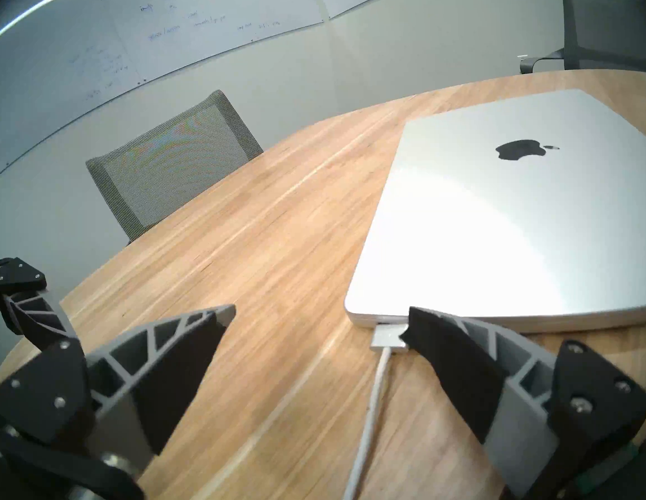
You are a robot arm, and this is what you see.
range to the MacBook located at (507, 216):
14 cm.
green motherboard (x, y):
Not in frame.
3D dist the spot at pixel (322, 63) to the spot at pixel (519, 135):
247 cm.
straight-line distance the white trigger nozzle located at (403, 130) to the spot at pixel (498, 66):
Not in view.
